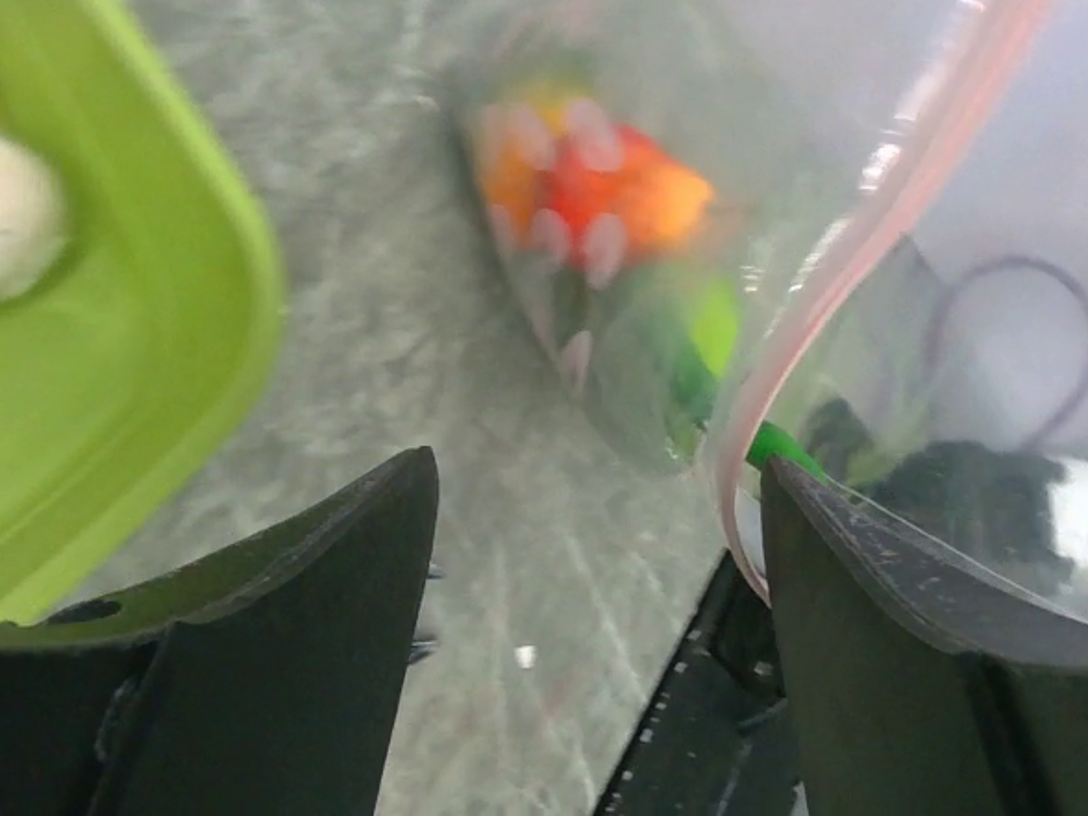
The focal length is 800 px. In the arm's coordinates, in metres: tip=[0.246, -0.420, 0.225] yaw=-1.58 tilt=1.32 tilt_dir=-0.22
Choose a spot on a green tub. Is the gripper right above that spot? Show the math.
Green tub: at (41, 409)
Where the gripper would land: (268, 568)
Gap right in the picture: about -0.080 m
Gap up in the picture: about 0.044 m
Picture right, in the arm's axes = (cos(yaw), sin(yaw)) = (cos(-1.58), sin(-1.58)) = (-0.009, -1.000)
Picture up, in the arm's axes = (-sin(yaw), cos(yaw)) = (1.000, -0.009)
Move = gap right * picture right + gap up * picture up = -0.080 * (-0.009, -1.000) + 0.044 * (1.000, -0.009) = (0.045, 0.080) m
Target = tip + move = (0.246, -0.420) + (0.045, 0.080) = (0.291, -0.340) m
Length of the move = sqrt(0.045^2 + 0.080^2) = 0.092 m
Lined up (within 0.02 m)? 0.092 >= 0.02, so no
